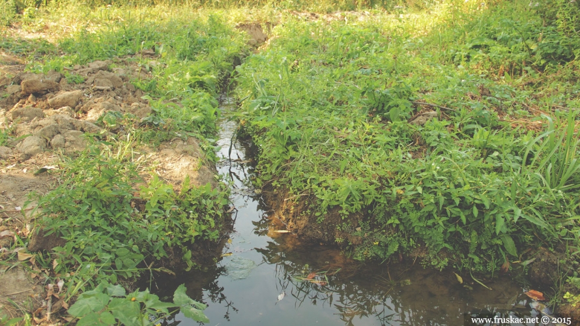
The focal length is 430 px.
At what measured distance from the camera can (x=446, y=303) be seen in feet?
9.44

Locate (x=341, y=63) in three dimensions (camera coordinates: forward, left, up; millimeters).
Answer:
(5578, -669, 1283)

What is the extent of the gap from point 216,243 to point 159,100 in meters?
1.74

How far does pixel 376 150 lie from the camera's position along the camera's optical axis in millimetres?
3635

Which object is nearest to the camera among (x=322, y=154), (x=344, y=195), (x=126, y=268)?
(x=126, y=268)

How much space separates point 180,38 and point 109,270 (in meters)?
4.89

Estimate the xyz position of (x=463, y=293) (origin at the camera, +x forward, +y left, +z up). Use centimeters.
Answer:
(296, -119, -90)

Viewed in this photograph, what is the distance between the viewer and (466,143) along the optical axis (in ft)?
12.3

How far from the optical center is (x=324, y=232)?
341cm

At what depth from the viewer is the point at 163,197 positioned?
10.2ft

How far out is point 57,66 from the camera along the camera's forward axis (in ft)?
15.9

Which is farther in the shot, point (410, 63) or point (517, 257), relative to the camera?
point (410, 63)

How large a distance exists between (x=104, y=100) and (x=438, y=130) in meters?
3.22

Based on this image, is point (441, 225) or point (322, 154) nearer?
point (441, 225)

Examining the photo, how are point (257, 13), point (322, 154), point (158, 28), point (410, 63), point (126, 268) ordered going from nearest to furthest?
point (126, 268) < point (322, 154) < point (410, 63) < point (158, 28) < point (257, 13)

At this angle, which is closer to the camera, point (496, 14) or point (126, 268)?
point (126, 268)

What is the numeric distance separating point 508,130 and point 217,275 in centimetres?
286

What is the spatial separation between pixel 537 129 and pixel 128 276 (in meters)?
3.69

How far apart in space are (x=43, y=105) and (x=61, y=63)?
3.12 ft

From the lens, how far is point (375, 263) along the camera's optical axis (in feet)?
10.6

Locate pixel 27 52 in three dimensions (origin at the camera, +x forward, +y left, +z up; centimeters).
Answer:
(589, 358, 150)

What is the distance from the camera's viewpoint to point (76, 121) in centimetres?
380

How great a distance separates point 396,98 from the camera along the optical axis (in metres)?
4.14
